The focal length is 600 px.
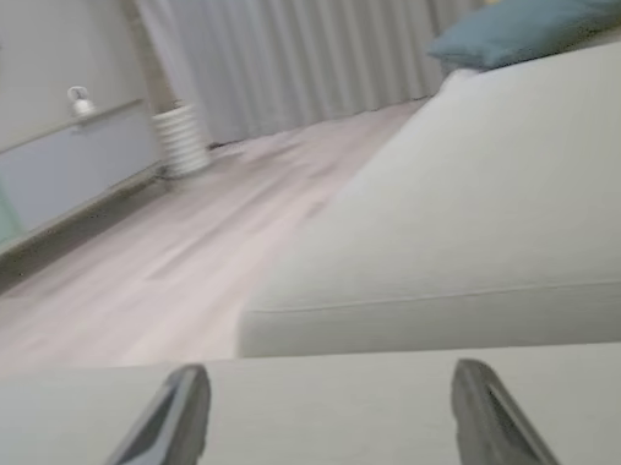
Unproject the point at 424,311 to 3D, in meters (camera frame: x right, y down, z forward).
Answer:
(0.104, 0.072, 0.542)

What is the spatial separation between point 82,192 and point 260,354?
2447 mm

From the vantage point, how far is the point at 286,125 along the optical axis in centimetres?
422.6

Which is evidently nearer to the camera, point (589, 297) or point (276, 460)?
point (276, 460)

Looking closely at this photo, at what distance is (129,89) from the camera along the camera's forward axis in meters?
3.67

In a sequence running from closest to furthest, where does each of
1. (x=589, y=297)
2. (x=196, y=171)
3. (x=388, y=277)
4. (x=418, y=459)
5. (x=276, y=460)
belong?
(x=418, y=459) → (x=276, y=460) → (x=589, y=297) → (x=388, y=277) → (x=196, y=171)

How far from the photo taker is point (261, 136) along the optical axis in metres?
4.31

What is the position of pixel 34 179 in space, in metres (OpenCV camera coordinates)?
(-1.158, -0.217, 2.620)

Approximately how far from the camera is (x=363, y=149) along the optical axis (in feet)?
9.56

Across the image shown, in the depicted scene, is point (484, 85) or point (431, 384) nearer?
point (431, 384)

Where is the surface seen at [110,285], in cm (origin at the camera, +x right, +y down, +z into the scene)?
(-68.5, 18.4, 208.0)

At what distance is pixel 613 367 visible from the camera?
31.1 centimetres

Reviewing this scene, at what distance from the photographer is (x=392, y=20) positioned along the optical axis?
369.5cm

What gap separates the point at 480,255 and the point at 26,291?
85.20 inches

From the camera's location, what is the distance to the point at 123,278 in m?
2.09

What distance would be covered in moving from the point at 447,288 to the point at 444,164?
30.1cm

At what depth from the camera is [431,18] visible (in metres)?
3.62

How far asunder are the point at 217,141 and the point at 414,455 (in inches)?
170.08

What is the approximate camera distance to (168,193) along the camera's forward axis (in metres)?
3.30

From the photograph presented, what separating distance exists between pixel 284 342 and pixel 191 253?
1.58 meters

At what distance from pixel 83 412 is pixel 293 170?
2551 millimetres

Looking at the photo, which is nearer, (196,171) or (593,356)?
(593,356)

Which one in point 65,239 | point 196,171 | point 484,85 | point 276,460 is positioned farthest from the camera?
point 196,171
